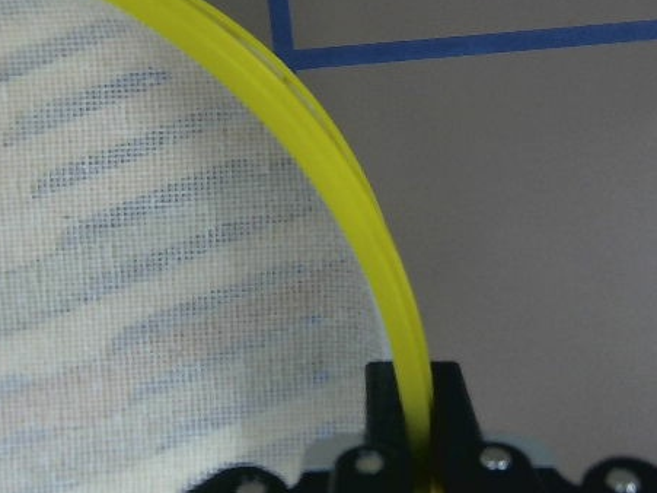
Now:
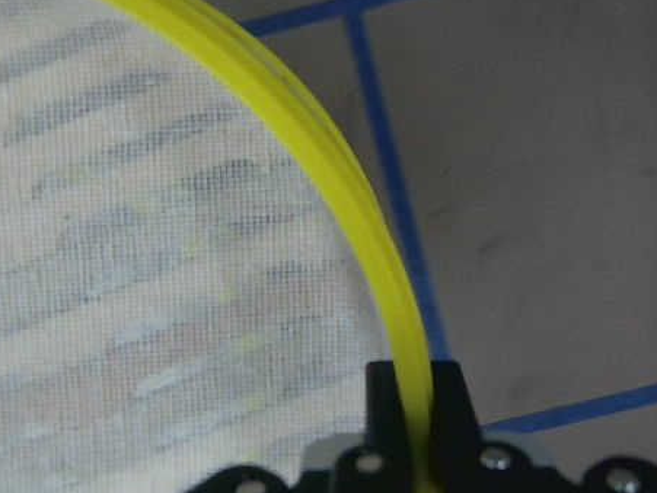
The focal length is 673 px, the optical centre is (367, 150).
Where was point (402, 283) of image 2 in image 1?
moved
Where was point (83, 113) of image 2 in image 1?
moved
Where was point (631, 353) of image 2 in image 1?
out of view
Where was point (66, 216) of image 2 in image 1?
moved
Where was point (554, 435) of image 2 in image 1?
out of view
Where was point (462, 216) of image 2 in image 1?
out of view
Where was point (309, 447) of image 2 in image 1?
moved
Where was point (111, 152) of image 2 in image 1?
moved
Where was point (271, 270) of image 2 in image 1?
moved
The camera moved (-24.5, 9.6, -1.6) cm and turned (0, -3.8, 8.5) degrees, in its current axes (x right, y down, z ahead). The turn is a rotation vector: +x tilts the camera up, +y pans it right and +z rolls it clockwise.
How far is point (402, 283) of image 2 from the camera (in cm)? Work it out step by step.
Same point in image 1: it moved, so can't triangulate
Estimated depth ≈ 14.4 cm
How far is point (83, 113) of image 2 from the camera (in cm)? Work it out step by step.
Same point in image 1: it moved, so can't triangulate
Estimated depth ≈ 19.2 cm
